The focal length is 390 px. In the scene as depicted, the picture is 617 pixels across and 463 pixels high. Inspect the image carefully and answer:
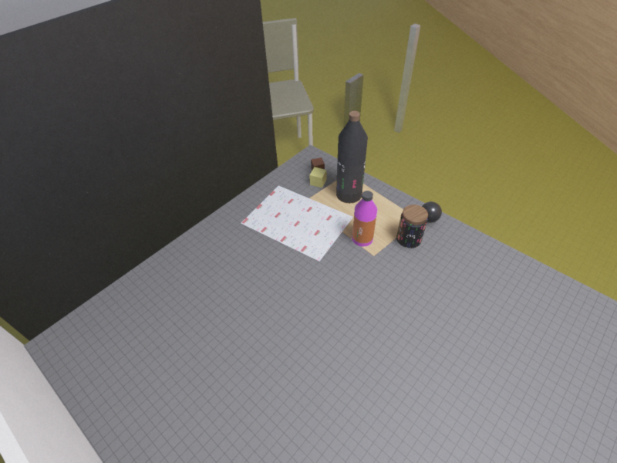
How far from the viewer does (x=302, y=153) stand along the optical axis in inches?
59.53

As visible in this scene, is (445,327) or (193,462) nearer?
(193,462)

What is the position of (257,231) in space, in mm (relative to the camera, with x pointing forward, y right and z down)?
(1249, -160, -1)

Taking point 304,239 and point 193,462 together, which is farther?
point 304,239

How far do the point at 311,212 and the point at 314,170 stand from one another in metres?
0.17

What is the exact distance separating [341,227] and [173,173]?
2.032 ft

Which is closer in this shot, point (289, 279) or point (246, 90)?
point (289, 279)

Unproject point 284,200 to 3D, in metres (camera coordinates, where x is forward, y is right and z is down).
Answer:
(1.339, -0.082, -0.106)

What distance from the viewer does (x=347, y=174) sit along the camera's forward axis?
4.038ft

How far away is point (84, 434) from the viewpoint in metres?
0.87

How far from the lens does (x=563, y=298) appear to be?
3.479 ft

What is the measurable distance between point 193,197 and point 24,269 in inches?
23.02

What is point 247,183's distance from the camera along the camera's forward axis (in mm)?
1716

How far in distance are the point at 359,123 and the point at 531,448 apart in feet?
2.89

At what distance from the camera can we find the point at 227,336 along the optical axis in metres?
1.01

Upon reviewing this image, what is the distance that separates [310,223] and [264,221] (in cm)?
14.7

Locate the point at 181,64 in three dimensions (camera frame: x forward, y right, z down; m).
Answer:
(1.200, -0.386, -0.507)

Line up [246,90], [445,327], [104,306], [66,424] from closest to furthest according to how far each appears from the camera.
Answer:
[66,424] → [445,327] → [104,306] → [246,90]

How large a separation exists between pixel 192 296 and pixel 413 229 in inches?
25.41

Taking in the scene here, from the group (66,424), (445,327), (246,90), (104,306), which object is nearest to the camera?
(66,424)

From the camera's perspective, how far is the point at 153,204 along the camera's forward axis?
138.3 cm

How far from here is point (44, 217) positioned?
1.11m

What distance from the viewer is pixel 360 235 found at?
1.16 metres
